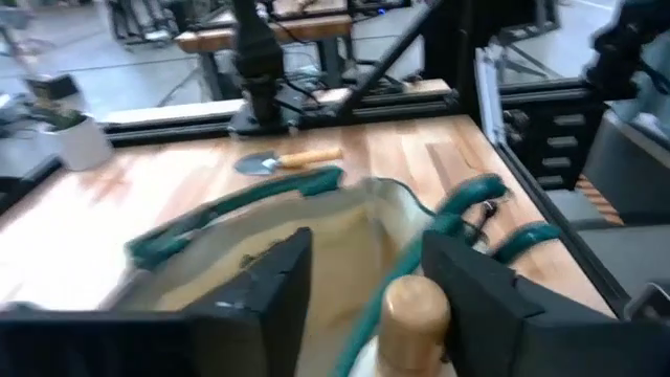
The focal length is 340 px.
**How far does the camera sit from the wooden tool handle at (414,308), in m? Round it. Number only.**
0.08

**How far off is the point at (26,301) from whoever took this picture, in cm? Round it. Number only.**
35

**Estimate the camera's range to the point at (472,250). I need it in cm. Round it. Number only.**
9

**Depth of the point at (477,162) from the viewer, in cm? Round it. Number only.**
48

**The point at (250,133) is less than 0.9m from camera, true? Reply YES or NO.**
YES.

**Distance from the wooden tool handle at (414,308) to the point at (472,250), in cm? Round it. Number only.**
2

